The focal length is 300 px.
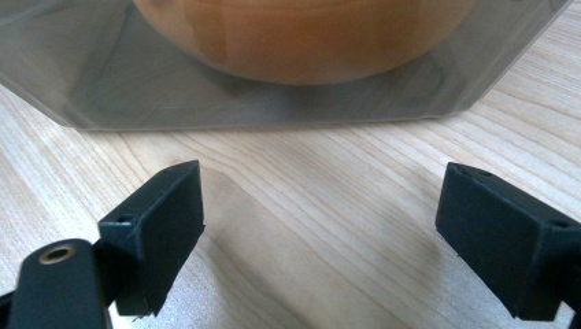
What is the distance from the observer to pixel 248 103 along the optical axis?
11.2 centimetres

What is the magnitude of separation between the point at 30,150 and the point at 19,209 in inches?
1.15

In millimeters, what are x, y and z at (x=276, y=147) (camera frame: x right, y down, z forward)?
(-6, -7, 126)

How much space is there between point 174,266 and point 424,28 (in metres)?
0.089

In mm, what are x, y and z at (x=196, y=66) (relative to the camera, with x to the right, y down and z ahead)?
(-29, -30, 93)

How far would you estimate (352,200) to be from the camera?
0.112m

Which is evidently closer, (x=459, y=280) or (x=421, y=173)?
(x=459, y=280)

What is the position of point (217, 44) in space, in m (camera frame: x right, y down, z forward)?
(-0.020, -0.033, 0.083)

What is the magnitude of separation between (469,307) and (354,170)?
0.059 meters

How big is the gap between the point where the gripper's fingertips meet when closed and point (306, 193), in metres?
0.006

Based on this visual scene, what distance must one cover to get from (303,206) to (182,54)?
0.065m

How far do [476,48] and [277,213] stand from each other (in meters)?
0.083

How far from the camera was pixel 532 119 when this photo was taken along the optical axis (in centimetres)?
12.8

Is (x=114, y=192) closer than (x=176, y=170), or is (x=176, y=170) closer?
(x=176, y=170)

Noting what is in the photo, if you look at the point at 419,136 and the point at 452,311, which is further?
the point at 419,136

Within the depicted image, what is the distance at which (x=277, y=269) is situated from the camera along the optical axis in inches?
3.98

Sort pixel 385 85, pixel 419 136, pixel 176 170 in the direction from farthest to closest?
pixel 419 136 → pixel 385 85 → pixel 176 170

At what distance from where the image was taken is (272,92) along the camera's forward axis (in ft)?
0.346

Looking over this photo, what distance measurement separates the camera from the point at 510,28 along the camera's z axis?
82 millimetres

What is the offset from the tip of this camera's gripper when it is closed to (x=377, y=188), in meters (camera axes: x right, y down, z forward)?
(0.025, 0.003, 0.002)

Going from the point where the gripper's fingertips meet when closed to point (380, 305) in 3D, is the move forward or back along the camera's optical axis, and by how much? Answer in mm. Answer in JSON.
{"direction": "back", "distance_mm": 18}

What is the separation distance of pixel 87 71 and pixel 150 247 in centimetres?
6.7

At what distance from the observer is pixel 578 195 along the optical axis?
0.360 feet

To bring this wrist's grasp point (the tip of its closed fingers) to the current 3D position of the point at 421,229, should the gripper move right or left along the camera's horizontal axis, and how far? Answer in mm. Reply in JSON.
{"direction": "right", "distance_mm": 38}

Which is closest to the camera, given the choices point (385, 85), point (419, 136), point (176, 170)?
point (176, 170)

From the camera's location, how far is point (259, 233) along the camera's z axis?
10.8 cm

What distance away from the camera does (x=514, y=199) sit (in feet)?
0.211
